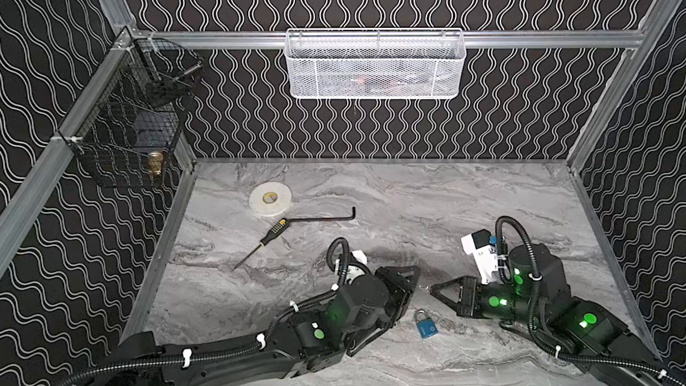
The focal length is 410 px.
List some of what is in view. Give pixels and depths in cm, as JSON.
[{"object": "black wire basket", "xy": [127, 131], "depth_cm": 95.1}, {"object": "white wire mesh basket", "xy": [379, 63], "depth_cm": 61.4}, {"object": "yellow black screwdriver", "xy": [282, 224], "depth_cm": 105.2}, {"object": "brass item in basket", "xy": [155, 156], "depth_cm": 82.5}, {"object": "white tape roll", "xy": [271, 198], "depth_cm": 113.2}]
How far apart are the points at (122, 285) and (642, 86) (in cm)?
130.9
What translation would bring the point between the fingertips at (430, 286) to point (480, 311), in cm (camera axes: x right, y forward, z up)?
6.6, -8.2, -2.4
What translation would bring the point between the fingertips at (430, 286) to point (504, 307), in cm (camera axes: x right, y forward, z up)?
9.4, -11.0, -1.1
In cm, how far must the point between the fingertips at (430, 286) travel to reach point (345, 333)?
21.7
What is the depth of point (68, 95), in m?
0.764
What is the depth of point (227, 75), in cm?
105.3
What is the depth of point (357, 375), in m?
0.842
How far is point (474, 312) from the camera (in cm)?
63.9
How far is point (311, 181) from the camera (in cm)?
117.2
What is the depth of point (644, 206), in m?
0.952
